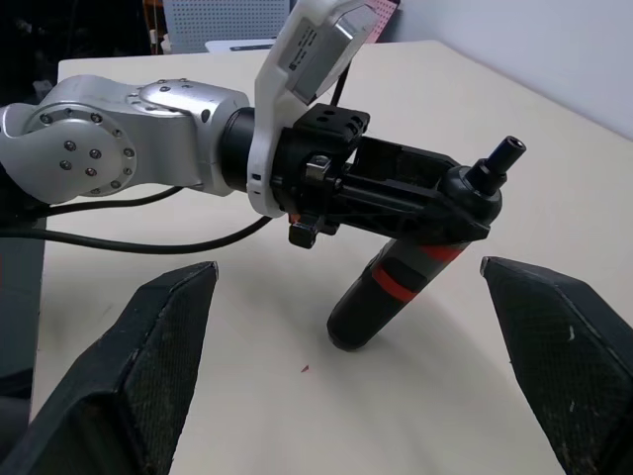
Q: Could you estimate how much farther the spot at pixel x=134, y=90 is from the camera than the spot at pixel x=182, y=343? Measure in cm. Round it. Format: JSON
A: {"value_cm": 14}
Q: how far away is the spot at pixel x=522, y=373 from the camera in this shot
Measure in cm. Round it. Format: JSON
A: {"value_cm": 8}
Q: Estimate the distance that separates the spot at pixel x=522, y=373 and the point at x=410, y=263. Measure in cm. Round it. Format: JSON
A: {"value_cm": 12}
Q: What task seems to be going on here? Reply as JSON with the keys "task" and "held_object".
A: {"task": "another robot arm is holding an object in front of your open gripper, possibly for a handover", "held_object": "black cylinder with red bands"}
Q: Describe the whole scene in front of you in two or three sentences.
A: Another robot arm, with silver joints and a black gripper, reaches in from the left over a cream-coloured table and holds a tilted black cylinder with red bands. Black cables run along the arm, and your two dark fingers are spread open on either side of the view. Some items sit beyond the table's far edge, and a plain pale wall is on the right.
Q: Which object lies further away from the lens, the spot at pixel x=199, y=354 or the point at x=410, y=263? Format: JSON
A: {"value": "point at x=410, y=263"}
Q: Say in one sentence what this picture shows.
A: A silver and black robot arm holds a black cylindrical object with red bands over a pale table, with your own black gripper fingers at the lower corners of the view.
